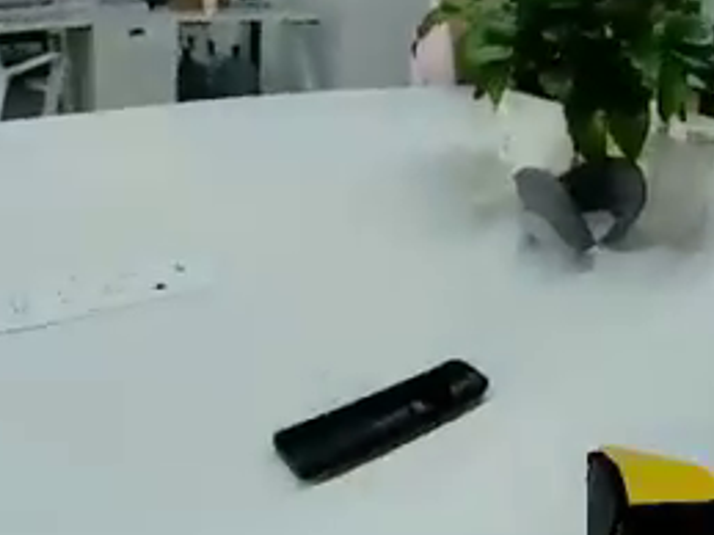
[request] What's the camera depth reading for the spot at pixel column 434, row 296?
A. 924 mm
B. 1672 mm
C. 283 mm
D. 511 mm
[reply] D.
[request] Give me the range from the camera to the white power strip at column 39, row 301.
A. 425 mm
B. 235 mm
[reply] A.
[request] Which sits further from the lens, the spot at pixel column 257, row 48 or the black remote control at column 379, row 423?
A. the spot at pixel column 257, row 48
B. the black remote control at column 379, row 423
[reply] A.
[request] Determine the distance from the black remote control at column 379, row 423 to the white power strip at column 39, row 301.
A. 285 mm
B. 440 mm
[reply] A.
